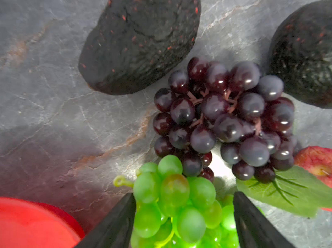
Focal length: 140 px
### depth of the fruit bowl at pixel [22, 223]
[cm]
around 14.4 cm

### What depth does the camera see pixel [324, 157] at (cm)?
around 11.7 cm

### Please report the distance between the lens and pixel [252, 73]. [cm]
around 8.0 cm

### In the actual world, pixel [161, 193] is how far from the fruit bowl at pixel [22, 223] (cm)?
around 14.5 cm

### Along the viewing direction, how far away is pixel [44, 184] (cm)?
around 14.4 cm

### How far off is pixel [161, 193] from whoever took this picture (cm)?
around 9.0 cm

